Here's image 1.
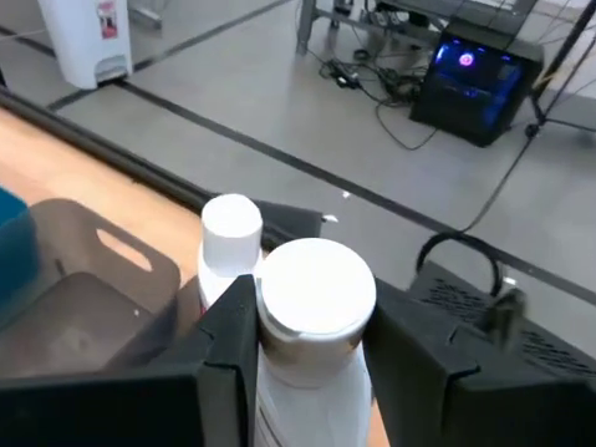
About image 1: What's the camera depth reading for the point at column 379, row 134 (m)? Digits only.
2.14
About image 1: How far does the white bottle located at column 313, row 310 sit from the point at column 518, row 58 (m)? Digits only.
2.24
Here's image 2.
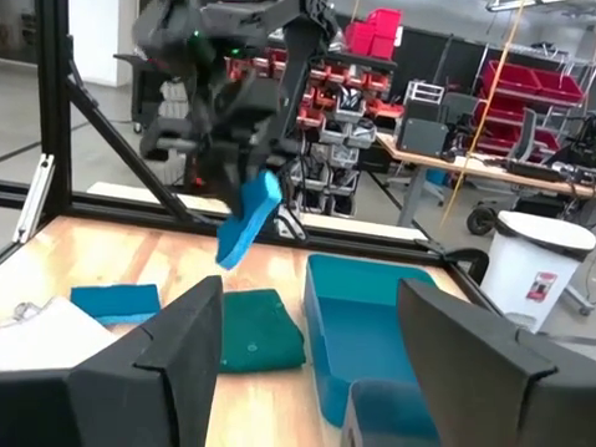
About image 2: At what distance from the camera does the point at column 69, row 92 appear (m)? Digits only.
0.61
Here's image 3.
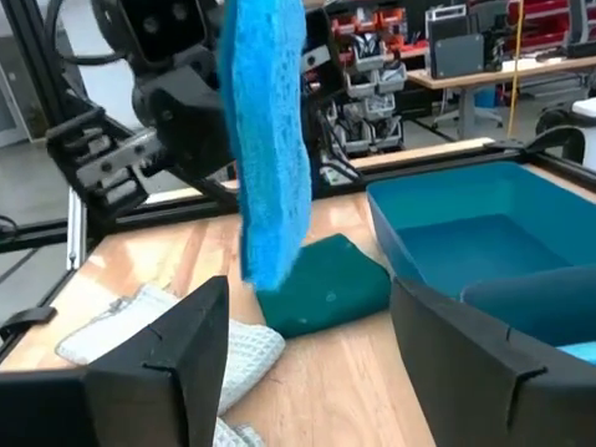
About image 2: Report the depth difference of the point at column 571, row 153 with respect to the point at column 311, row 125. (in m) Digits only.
0.73
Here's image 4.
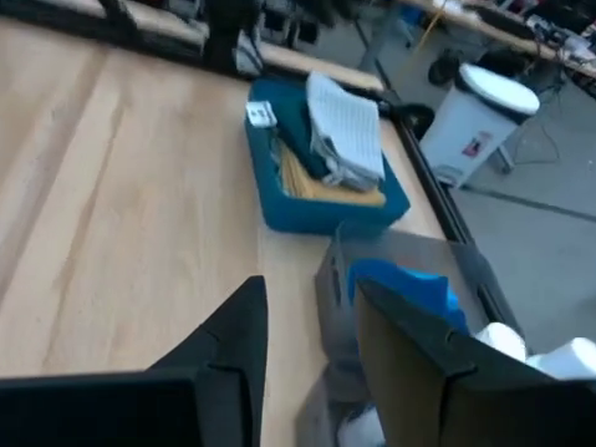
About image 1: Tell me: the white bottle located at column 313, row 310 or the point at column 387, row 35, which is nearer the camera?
white bottle located at column 313, row 310
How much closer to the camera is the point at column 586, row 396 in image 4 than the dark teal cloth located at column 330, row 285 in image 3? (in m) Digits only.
0.37
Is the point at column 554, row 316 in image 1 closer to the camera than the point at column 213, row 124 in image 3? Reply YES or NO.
NO
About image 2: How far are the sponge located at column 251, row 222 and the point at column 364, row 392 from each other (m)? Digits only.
0.19
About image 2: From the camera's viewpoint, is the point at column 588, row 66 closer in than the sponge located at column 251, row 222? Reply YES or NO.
NO
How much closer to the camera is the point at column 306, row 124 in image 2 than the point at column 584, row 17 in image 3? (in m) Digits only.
1.19
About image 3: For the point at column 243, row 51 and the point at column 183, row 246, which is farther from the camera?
point at column 183, row 246
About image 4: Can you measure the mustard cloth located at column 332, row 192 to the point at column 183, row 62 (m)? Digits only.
0.38
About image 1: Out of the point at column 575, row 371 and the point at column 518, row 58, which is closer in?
point at column 575, row 371
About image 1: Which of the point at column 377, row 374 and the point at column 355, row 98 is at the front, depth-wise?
point at column 377, row 374
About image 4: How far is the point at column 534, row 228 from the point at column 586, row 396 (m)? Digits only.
2.86
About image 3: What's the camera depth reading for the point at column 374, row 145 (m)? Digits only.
2.28
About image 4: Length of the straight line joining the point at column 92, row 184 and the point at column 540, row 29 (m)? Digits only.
2.86
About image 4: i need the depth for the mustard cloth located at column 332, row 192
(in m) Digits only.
0.52
